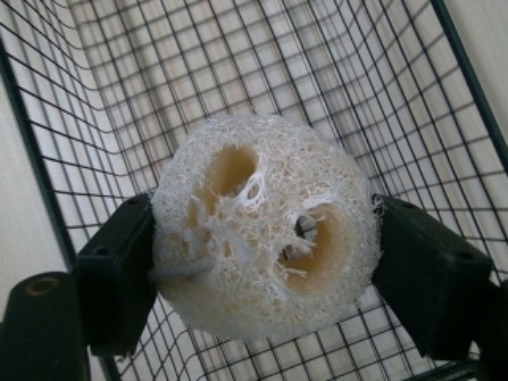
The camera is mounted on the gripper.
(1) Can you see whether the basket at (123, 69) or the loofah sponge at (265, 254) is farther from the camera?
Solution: the basket
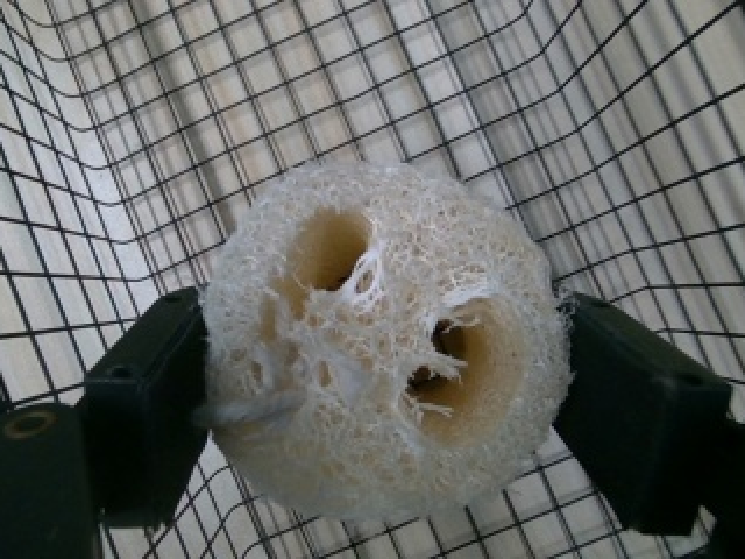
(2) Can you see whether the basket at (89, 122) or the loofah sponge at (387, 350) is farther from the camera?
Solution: the basket
